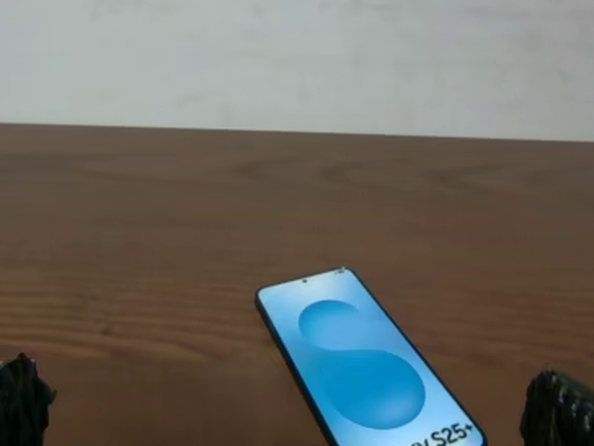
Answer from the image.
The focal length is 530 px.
pre-approach TCP alignment for the phone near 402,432 (centimetres; count right and down as positive): (+6.0, +14.5)
the phone along-axis offset from the jaw tips (centimetres): 12.0
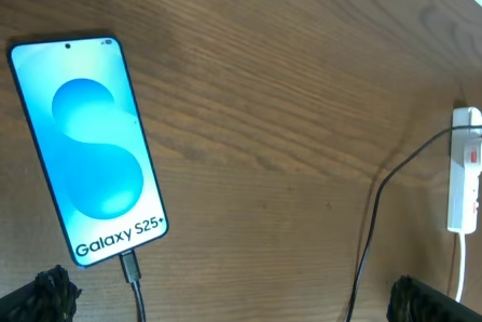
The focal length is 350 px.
pre-approach TCP alignment for the phone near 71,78 (centimetres; use signs: + is right and down): (-10.9, -2.5)
the phone along-axis offset from the jaw tips (centimetres): 17.1
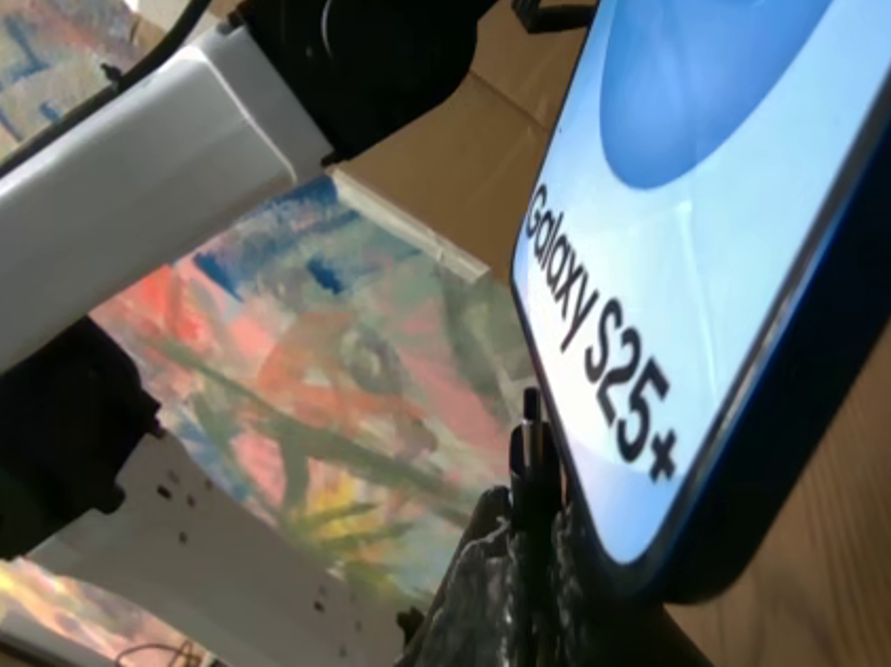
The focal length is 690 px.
pre-approach TCP alignment for the phone near 816,41 (centimetres; count right and down as positive): (+2.1, -6.7)
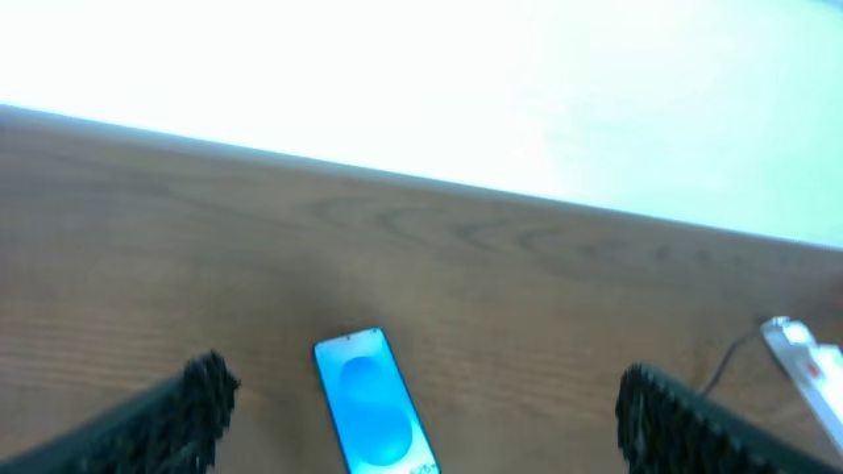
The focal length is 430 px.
pre-approach TCP alignment for the phone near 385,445 (centimetres; positive means right and down): (-3.4, +25.2)
